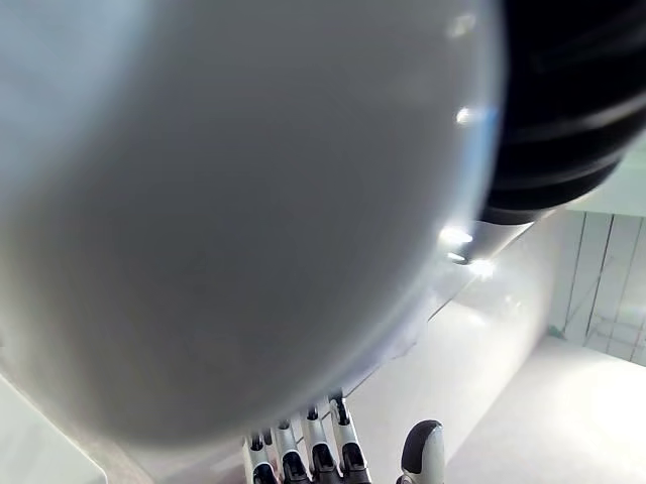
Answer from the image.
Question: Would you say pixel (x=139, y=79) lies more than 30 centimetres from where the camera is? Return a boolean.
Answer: false

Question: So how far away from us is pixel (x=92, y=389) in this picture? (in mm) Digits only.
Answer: 169

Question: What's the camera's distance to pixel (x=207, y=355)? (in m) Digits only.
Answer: 0.147

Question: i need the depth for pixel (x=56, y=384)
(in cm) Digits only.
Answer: 17.0

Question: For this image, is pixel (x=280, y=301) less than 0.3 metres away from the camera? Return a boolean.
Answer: true

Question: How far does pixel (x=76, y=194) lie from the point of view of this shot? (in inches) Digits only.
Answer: 5.0

